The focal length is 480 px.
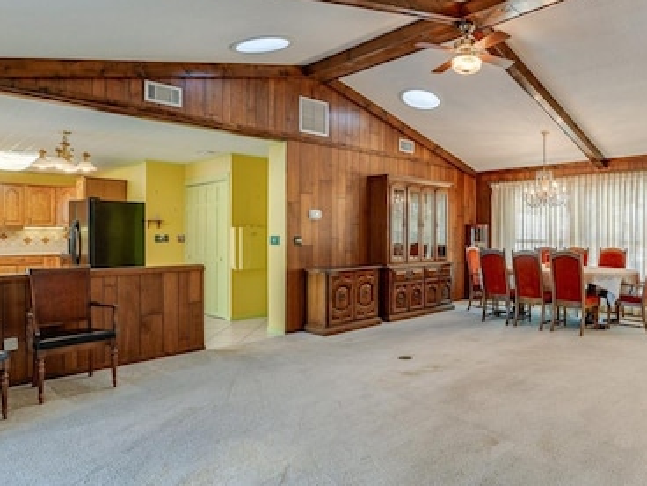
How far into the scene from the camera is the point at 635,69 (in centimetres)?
450

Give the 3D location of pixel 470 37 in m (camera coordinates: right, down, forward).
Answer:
(1.25, -1.72, 3.91)

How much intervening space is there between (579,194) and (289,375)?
578cm

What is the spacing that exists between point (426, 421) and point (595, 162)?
19.2ft

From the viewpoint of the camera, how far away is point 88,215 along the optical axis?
5.73 meters

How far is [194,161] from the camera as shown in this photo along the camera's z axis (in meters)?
7.88

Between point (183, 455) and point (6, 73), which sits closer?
point (183, 455)

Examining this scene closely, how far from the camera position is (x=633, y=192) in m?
6.72

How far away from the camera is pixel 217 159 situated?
7.47m

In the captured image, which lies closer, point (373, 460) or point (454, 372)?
point (373, 460)

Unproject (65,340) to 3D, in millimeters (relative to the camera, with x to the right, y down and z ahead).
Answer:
(-1872, 726, 3872)

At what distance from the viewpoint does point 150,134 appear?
19.8ft

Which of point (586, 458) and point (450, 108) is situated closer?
point (586, 458)

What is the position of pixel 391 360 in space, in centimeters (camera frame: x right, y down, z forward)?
(68, 113, 458)

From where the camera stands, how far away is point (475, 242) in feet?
27.5

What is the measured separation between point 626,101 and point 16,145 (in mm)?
7677

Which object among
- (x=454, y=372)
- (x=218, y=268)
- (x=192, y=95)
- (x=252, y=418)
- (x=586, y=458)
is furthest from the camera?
(x=218, y=268)

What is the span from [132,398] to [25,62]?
2778 mm

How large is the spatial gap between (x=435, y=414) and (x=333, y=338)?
2.55 meters

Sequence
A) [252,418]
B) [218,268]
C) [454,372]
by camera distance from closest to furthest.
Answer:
[252,418]
[454,372]
[218,268]

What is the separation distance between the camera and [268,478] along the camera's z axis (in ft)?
8.09

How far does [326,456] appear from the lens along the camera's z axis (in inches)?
104

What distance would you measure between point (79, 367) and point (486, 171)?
22.9 feet
